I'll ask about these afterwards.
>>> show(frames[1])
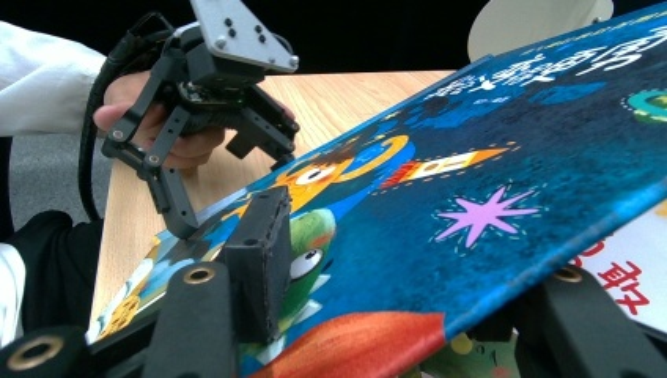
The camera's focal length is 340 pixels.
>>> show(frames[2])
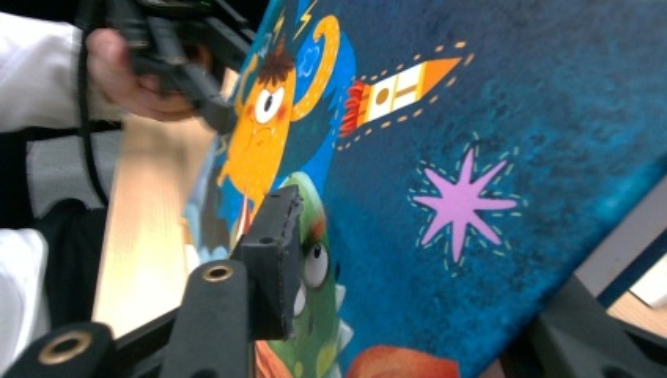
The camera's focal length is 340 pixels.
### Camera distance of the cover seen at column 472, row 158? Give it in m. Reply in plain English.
The z-distance from the camera to the cover seen at column 472, row 158 is 0.083 metres.

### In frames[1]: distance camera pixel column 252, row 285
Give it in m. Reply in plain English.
As far as I can tell, pixel column 252, row 285 is 0.073 metres from the camera.

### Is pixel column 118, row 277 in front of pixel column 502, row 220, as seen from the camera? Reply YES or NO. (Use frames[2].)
NO

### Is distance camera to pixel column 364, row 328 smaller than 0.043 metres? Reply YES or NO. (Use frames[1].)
NO

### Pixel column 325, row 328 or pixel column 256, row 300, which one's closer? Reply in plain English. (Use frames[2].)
Between pixel column 325, row 328 and pixel column 256, row 300, the nearer to the camera turns out to be pixel column 256, row 300.

